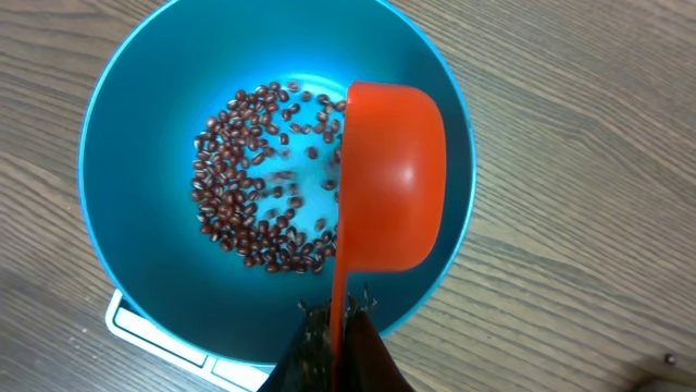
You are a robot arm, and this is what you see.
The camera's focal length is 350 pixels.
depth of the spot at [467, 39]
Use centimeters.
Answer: The depth is 25.3 cm.
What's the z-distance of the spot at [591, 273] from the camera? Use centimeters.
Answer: It's 25.0 cm away.
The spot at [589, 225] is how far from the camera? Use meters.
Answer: The spot at [589, 225] sits about 0.251 m away.
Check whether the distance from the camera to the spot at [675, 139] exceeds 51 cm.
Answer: nope
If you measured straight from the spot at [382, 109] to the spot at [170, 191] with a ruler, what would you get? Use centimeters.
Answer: About 14.4 cm.
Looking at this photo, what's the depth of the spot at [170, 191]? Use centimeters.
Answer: 18.9 cm or so.
